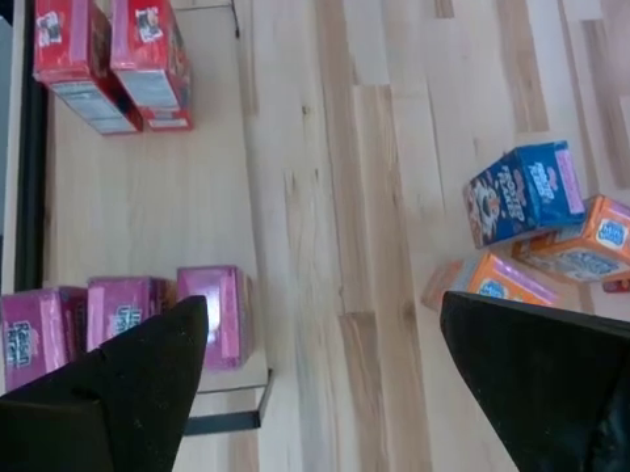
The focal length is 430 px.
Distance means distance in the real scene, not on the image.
Question: Measure how far point x=210, y=101 and point x=151, y=189 are from each other. Tell me briefly.
Answer: My estimate is 11.8 cm.

Question: Point x=558, y=67 — depth? Tell me briefly.
Answer: Estimated at 52.8 cm.

Question: Point x=340, y=196 — depth? Tell me briefly.
Answer: Maybe 48.3 cm.

Question: I want to know how far point x=490, y=437 is from point x=225, y=185. Tell me briefly.
Answer: Straight line: 38.2 cm.

Question: Between point x=340, y=196 and point x=425, y=352, how far is it? Tell me briefly.
Answer: My estimate is 19.2 cm.

Question: Estimate the distance from the camera to point x=490, y=437. Tell me briefly.
Answer: It's 44.7 cm away.

